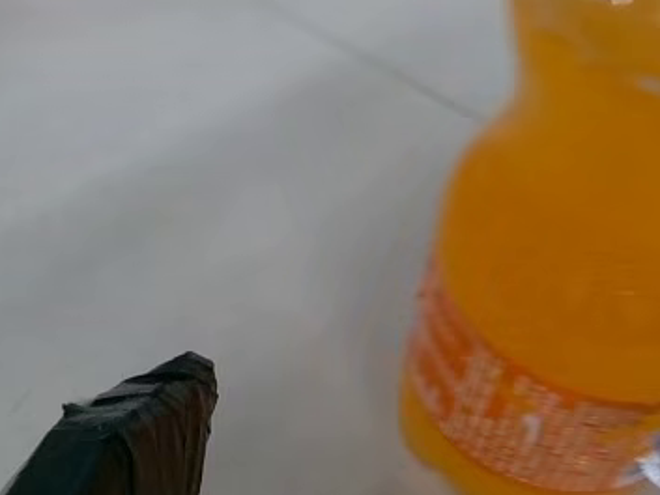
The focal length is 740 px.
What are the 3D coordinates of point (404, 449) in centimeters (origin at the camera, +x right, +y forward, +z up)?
(1.7, 15.8, -4.5)

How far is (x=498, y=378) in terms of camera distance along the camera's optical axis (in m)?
0.131

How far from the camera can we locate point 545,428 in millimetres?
128

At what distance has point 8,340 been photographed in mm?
179

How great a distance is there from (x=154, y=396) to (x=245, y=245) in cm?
12.0

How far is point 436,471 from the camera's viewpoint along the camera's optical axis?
0.154 metres

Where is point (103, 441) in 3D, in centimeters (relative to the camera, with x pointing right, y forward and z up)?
(-2.1, 7.0, -1.9)

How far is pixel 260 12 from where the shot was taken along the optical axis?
0.296 metres

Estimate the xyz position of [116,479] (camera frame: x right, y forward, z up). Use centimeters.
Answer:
(-2.0, 6.9, -2.2)

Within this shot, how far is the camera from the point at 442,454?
0.151 metres

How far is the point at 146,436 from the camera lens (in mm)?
76

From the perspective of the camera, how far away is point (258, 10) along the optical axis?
11.69 inches

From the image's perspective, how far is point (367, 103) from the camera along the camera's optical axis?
25.4 centimetres
